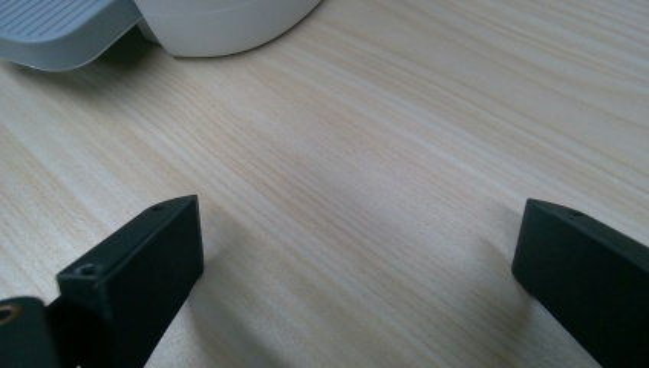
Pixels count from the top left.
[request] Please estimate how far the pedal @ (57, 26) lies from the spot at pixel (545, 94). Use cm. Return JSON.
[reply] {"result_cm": 17.1}
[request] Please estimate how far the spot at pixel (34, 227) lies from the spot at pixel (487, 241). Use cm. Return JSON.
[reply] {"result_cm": 14.3}
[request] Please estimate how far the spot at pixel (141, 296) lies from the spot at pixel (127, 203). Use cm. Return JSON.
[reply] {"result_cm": 6.0}
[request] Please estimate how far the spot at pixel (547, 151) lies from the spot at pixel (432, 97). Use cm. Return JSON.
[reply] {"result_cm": 4.5}
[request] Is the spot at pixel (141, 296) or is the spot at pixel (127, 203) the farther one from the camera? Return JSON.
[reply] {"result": "spot at pixel (127, 203)"}
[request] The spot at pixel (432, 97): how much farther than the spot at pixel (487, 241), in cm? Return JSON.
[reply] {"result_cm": 2.6}
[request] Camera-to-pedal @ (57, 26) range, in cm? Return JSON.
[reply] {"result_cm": 10.0}
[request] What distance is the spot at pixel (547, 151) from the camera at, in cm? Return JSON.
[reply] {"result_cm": 11.8}
